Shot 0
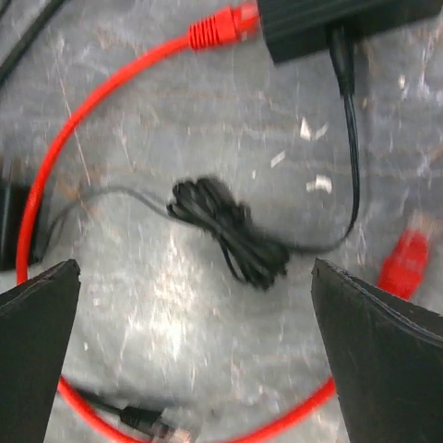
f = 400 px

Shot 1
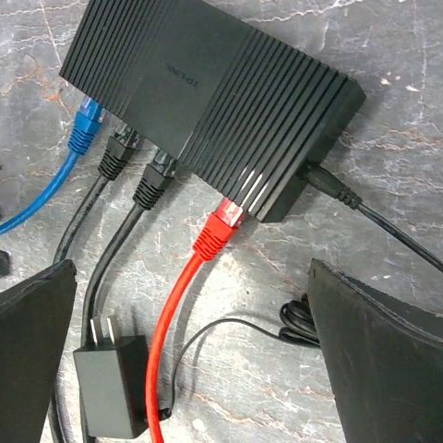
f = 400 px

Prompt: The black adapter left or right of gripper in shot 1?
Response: Left.

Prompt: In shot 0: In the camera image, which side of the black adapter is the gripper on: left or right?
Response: Left.

